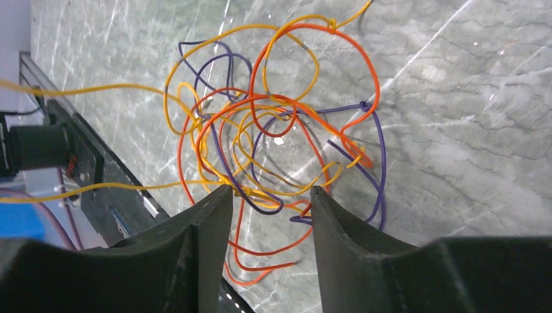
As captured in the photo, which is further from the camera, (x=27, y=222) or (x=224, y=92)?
(x=27, y=222)

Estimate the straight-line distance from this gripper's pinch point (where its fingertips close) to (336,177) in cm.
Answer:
4.3

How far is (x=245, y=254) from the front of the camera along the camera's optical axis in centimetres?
22.2

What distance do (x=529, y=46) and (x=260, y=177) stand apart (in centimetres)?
15.8

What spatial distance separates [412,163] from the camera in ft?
0.46

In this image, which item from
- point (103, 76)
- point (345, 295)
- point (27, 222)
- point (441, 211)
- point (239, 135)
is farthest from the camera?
point (27, 222)

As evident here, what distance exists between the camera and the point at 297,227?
189 millimetres

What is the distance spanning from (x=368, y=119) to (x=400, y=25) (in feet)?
0.16

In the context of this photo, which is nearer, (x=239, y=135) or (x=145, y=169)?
(x=239, y=135)

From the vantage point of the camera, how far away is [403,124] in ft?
0.47

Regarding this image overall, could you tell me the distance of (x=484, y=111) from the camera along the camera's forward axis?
122 millimetres

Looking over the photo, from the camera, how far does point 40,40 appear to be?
482 millimetres

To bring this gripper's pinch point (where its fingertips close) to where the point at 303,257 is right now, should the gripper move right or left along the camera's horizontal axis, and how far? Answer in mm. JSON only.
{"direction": "right", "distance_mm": 21}

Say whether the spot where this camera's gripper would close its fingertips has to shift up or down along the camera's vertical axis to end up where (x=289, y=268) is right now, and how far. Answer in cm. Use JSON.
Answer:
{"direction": "down", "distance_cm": 6.0}

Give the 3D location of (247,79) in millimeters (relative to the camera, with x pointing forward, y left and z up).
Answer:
(203, 24, 54)

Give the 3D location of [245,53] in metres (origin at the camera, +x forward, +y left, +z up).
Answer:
(0.202, 0.026, 0.073)

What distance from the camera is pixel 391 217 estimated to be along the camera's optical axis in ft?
0.49

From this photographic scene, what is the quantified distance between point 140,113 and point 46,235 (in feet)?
1.53

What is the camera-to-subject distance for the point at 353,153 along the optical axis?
0.524 ft

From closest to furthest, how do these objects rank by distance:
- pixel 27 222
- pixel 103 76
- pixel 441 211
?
pixel 441 211 < pixel 103 76 < pixel 27 222

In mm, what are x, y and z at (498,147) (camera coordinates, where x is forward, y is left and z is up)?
(120, -93, 3)

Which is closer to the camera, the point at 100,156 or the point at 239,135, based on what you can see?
the point at 239,135

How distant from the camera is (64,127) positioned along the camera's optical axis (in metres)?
0.40

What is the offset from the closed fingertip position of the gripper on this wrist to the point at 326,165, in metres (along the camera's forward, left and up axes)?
(0.022, -0.033, 0.012)

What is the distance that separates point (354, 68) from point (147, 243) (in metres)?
0.13

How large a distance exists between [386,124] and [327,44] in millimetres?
58

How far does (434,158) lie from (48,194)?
0.61 m
